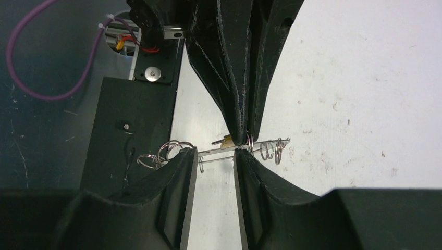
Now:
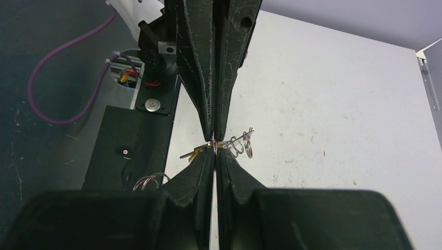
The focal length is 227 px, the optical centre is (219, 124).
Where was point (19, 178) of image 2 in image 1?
[22, 157]
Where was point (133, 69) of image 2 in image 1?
[130, 34]
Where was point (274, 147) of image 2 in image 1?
[290, 116]
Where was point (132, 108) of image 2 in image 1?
[131, 78]
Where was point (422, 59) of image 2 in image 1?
out of view
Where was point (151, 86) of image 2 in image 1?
[150, 53]
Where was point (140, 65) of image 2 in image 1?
[137, 30]
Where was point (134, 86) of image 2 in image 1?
[132, 54]
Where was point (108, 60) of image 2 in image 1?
[101, 25]
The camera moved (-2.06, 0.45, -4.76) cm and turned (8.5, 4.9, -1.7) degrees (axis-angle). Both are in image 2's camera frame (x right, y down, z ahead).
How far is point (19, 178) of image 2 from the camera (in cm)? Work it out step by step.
Match in image 1: (22, 157)
Lens distortion: small
Corrected for the turn = (22, 157) rotated by (-8.5, -4.9, 1.7) degrees = (-24, 190)
Disparity in x = -24 - 19 = -43 px
Pixels from centre = -24 - 219 = -243 px
Depth = (focal length × move right - pixels from centre × move ahead) / disparity = (227 × (-2.06) - (-243) × (-4.76)) / (-43) = (-467.62 - 1156.68) / (-43) = -1624.3 / (-43) = 37.8 cm
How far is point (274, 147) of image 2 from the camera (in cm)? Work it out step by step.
Match in image 1: (290, 116)
Lens distortion: small
Corrected for the turn = (290, 116) rotated by (-8.5, -4.9, 1.7) degrees = (269, 151)
Disparity in x = 269 - 274 = -5 px, too small to triangulate
Depth by eye ≈ 49.6 cm
